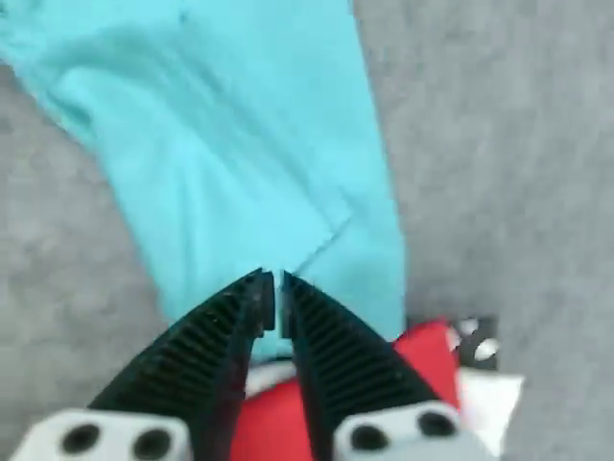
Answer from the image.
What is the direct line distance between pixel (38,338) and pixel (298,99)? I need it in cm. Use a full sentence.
From pixel (38,338) to pixel (298,99) it is 17.4 centimetres.
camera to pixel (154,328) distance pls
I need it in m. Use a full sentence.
In camera coordinates, pixel (154,328) has a depth of 0.223 metres.
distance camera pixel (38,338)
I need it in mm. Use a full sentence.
Pixel (38,338) lies at roughly 219 millimetres from the camera.
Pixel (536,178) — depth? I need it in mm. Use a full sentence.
From the viewpoint of this photo, pixel (536,178) is 207 millimetres away.
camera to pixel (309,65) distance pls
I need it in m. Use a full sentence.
Pixel (309,65) is at a depth of 0.176 metres.
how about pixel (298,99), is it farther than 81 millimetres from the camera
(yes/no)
Yes.
